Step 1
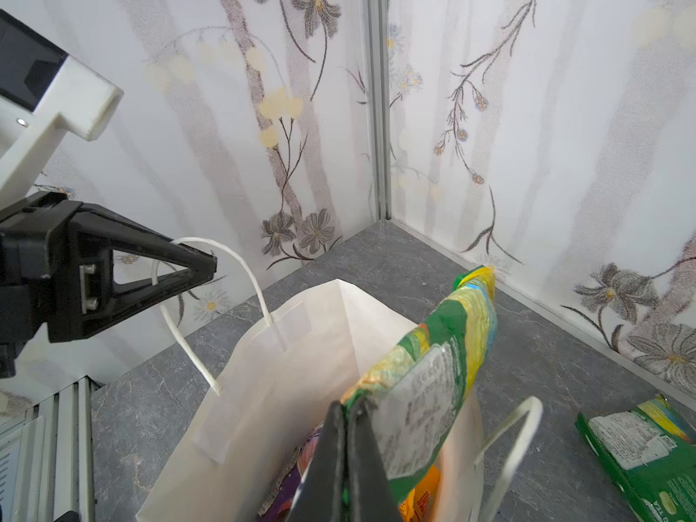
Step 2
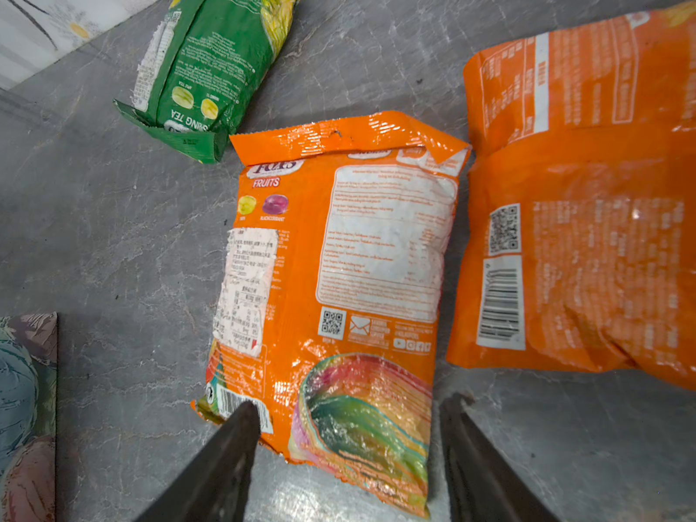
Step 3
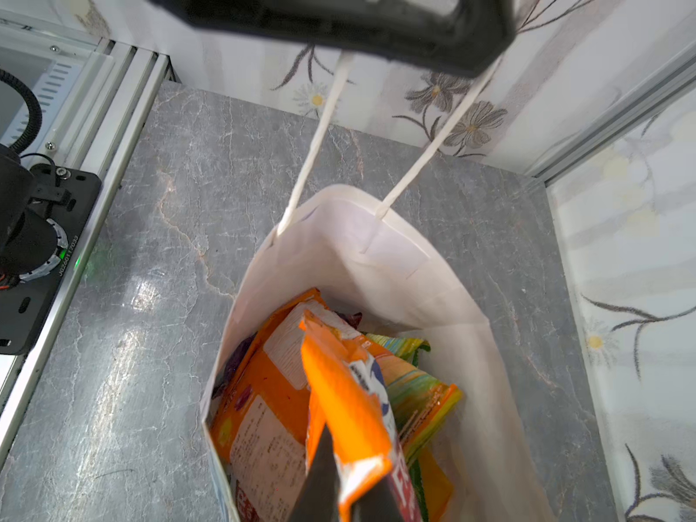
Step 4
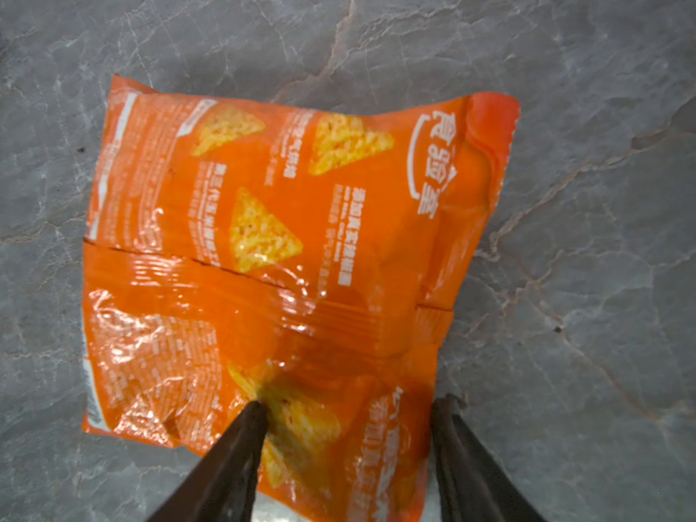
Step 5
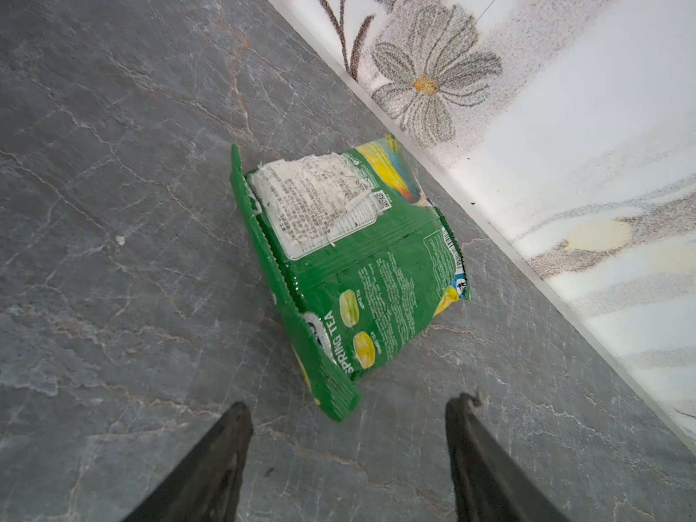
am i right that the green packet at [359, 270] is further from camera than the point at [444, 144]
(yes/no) No.
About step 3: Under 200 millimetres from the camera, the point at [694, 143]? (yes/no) No.
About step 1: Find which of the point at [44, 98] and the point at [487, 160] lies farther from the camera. The point at [487, 160].
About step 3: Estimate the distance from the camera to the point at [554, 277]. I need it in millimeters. 513 millimetres.
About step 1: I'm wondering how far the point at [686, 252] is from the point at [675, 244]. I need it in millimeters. 14 millimetres.
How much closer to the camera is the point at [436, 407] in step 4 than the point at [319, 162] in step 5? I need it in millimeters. 82 millimetres.
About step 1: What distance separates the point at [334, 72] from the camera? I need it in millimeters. 569 millimetres.
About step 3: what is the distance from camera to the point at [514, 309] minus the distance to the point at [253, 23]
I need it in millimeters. 402 millimetres.
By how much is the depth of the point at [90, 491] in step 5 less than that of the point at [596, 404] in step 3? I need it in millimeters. 354 millimetres.
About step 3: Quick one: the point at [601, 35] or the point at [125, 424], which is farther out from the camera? The point at [601, 35].
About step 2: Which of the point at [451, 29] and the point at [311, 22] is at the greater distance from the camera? The point at [311, 22].
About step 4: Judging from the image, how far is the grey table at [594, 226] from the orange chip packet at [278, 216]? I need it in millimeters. 101 millimetres.
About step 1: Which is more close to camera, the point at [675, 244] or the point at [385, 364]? The point at [385, 364].
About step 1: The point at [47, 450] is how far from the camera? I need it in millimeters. 465 millimetres.
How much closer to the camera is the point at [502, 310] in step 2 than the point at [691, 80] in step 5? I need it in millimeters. 76 millimetres.
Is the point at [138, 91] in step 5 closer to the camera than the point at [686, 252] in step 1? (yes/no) Yes.
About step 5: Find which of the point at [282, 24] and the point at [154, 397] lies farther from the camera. The point at [282, 24].
